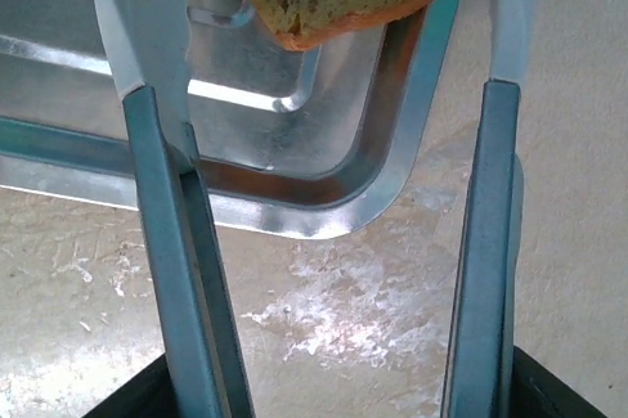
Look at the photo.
what is distance of the tray at <309, 197> to the camera
(in millimetres) Roughly is fine. Number only. Answer: 182
From the wrist camera, does the tray at <309, 197> show up left or right of the gripper? Answer: left
